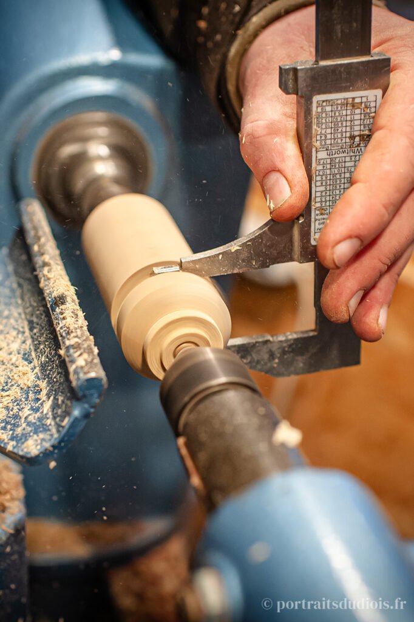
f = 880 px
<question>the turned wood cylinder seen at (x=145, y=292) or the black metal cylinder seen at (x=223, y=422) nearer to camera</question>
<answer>That's the black metal cylinder.</answer>
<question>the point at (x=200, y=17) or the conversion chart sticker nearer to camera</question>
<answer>That's the conversion chart sticker.</answer>
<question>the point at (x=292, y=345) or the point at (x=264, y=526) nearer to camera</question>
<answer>That's the point at (x=264, y=526).</answer>
